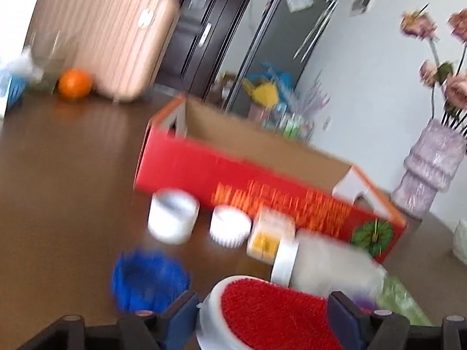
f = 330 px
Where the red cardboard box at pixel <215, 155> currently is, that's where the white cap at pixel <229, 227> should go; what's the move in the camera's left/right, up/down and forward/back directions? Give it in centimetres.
Left: 1.5 cm, then up: 7.1 cm, then forward: 0.1 cm
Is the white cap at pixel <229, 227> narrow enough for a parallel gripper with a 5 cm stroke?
Yes
